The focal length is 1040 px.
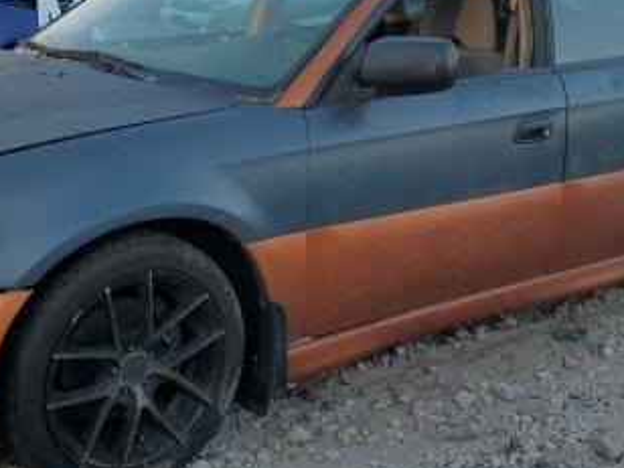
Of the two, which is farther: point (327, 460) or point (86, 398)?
point (327, 460)

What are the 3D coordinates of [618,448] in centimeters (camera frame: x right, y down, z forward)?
(93, 65, 335)

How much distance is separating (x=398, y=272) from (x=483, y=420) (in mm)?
589

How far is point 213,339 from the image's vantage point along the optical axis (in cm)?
288

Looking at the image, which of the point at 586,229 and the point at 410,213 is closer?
the point at 410,213

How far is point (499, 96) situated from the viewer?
11.5ft

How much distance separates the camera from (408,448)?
326cm

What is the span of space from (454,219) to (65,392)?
54.5 inches

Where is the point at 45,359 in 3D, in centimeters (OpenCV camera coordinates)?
(-65, 31, 253)

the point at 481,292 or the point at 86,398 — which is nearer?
the point at 86,398

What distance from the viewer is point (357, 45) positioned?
10.2ft

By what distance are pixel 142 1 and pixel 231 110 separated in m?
1.04

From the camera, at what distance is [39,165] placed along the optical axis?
8.17 feet

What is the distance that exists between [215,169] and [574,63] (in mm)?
1637

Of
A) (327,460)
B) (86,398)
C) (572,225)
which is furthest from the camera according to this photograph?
(572,225)

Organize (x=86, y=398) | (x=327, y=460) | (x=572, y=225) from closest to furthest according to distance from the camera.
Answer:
(x=86, y=398), (x=327, y=460), (x=572, y=225)

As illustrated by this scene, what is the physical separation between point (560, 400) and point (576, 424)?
0.17m

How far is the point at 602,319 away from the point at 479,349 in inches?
27.3

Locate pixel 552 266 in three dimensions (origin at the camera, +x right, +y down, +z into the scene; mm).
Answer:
(850, 109, 3838)

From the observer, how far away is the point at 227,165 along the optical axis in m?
2.80

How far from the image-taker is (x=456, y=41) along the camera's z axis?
3.78m

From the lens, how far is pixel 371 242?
3175mm

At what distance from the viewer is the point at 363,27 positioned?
3.13m
